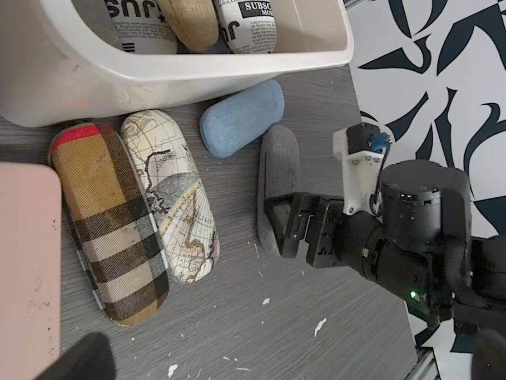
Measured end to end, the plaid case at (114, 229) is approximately 15.6 centimetres.
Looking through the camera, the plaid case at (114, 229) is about 29.2 centimetres away.
